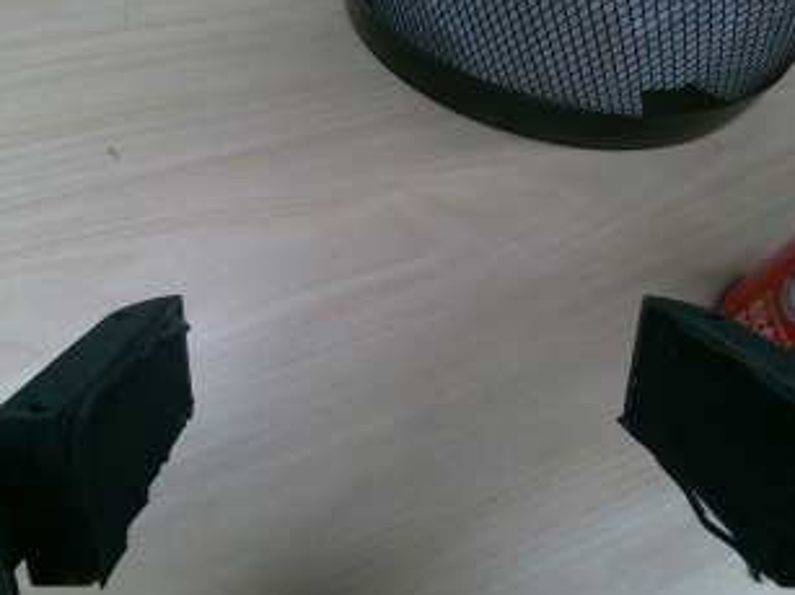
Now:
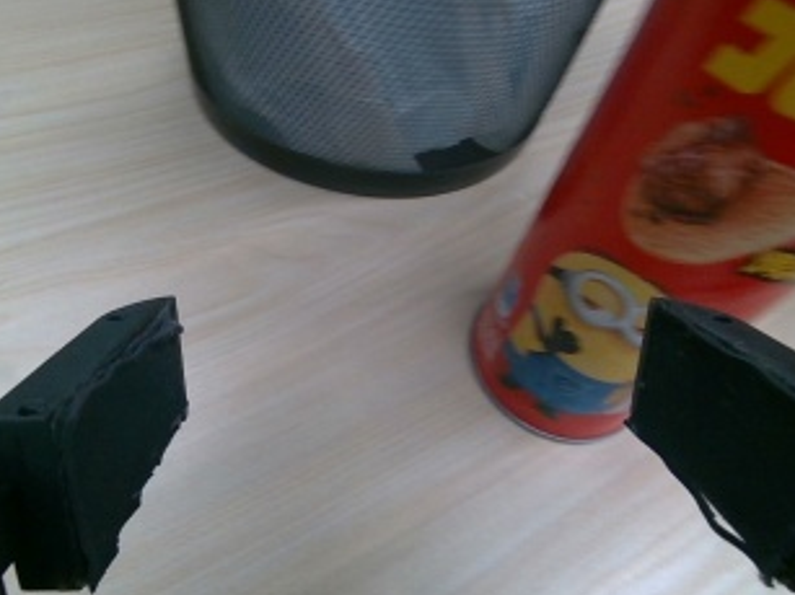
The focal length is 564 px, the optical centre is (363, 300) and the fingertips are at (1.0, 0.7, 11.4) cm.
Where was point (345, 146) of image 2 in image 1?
[551, 76]
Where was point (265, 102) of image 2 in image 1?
[453, 19]
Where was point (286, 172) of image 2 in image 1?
[460, 109]
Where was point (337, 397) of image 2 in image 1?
[536, 396]
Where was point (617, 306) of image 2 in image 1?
out of view
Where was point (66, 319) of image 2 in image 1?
[201, 266]
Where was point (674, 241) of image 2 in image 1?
out of view
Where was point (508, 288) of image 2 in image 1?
out of view
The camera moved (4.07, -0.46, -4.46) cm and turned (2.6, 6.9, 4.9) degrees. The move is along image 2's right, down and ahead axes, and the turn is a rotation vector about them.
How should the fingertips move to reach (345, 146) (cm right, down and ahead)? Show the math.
Same point in image 1: (551, 76)
Lens distortion: small
Corrected for the turn = (551, 76) rotated by (-2.6, -6.9, -4.9) degrees = (458, 100)
Shift in x = 458 - 345 = 113 px
Pixels from centre = 458 - 363 = 95 px
Depth = (focal length × move right - pixels from centre × move ahead) / shift = (564 × 4.07 - 95 × (-4.46)) / 113 = (2295.48 - (-423.7)) / 113 = 2719.18 / 113 = 24.1 cm
Right of the camera = (x - centre x) × depth / focal length = (345 - 363) × 24.1 / 564 = -0.8 cm
Down from the camera = (y - centre y) × depth / focal length = (146 - 300) × 24.1 / 564 = -6.6 cm
Offset = (right, down, depth) - fingertips = (-0.8, -6.6, 24.1) - (1.0, 0.7, 11.4) = (-1.8, -7.3, 12.7) cm
Between the fingers? no
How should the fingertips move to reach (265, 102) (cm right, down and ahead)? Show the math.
Same point in image 1: (453, 19)
Lens distortion: small
Corrected for the turn = (453, 19) rotated by (-2.6, -6.9, -4.9) degrees = (361, 49)
Shift in x = 361 - 265 = 96 px
Pixels from centre = 361 - 363 = -2 px
Depth = (focal length × move right - pixels from centre × move ahead) / shift = (564 × 4.07 - (-2) × (-4.46)) / 96 = (2295.48 - 8.92) / 96 = 2286.56 / 96 = 23.8 cm
Right of the camera = (x - centre x) × depth / focal length = (265 - 363) × 23.8 / 564 = -4.1 cm
Down from the camera = (y - centre y) × depth / focal length = (102 - 300) × 23.8 / 564 = -8.4 cm
Offset = (right, down, depth) - fingertips = (-4.1, -8.4, 23.8) - (1.0, 0.7, 11.4) = (-5.1, -9.1, 12.4) cm
Between the fingers? no
